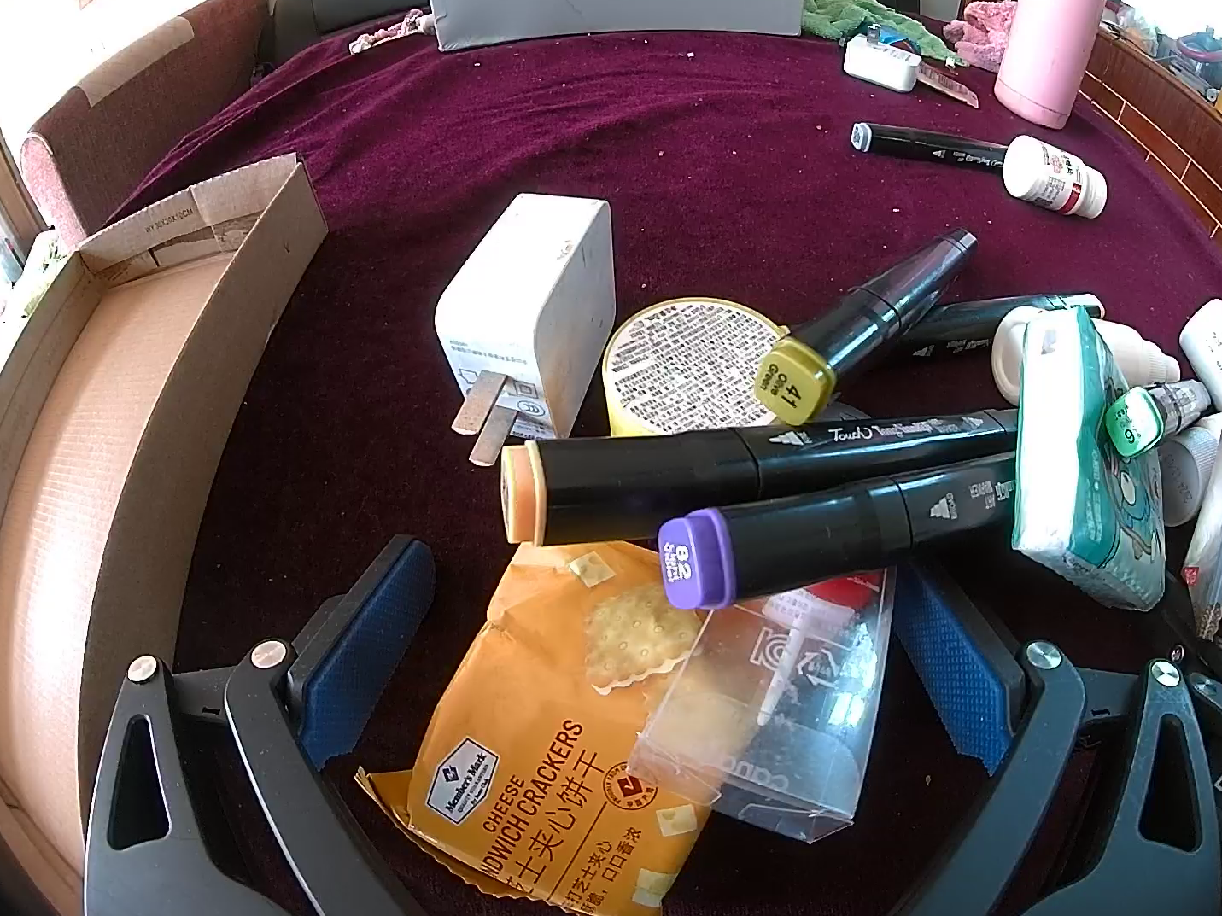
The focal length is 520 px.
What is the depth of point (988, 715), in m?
0.056
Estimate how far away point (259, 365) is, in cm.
14.3
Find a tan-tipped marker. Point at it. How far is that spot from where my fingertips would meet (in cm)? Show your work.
Where the fingertips would meet: pixel (649, 530), depth ≈ 13.1 cm
Tan-tipped marker: pixel (523, 477), depth ≈ 7.7 cm
Forward = object depth - fingertip depth = 7.7 - 13.1 = -5.4 cm
Right of the fingertips ≈ -1.9 cm
Down from the fingertips ≈ -2.2 cm
Total distance = √(forward² + right² + down²) = √((-5.4)² + (-1.9)² + (-2.2)²) = 6.1 cm
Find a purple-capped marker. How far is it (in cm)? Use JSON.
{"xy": [693, 554], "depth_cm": 6.4}
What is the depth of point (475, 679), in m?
0.077
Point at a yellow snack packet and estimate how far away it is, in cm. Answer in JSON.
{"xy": [523, 796], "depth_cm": 6.4}
